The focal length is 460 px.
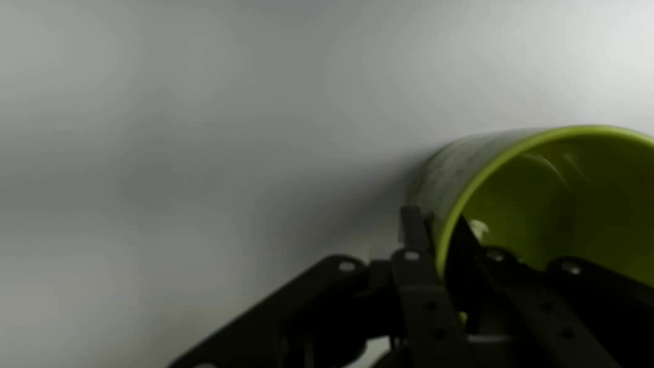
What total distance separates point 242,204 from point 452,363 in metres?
0.171

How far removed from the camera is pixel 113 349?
0.252 meters

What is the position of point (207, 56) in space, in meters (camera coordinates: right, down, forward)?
(-0.059, -0.063, 0.228)

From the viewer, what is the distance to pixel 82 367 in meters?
0.255

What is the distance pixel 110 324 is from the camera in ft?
0.820

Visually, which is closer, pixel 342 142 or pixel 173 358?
pixel 342 142

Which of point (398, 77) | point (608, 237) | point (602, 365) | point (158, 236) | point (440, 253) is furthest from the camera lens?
point (158, 236)

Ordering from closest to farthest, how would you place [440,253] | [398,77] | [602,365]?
[602,365] → [440,253] → [398,77]

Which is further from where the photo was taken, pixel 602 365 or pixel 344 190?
pixel 344 190

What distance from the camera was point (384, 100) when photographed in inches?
8.74

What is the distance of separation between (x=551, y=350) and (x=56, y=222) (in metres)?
0.245

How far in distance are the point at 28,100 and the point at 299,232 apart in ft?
0.500

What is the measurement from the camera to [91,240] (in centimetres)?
24.5

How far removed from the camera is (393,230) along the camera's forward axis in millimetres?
229

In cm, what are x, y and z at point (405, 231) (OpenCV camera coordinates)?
(2.5, 1.5, 14.7)

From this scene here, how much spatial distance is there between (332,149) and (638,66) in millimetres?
150

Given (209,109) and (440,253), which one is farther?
(209,109)

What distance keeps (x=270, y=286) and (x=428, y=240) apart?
0.404 ft

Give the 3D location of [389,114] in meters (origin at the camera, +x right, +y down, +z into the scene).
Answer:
(0.031, -0.034, 0.222)

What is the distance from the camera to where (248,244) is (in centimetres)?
23.7

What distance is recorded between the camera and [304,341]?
101mm

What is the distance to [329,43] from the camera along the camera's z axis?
221 mm

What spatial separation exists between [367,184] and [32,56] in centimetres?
18.0
